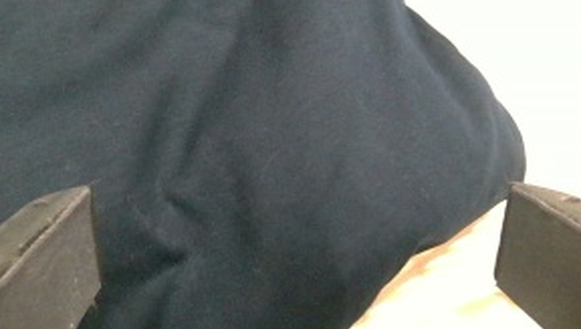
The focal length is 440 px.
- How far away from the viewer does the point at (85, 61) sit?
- around 12.4 cm
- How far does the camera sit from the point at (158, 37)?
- around 14.0 cm
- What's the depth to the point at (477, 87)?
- around 17.3 cm
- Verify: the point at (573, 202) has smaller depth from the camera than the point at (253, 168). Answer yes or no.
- yes
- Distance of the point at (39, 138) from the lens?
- around 11.0 cm
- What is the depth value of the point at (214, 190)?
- around 12.8 cm
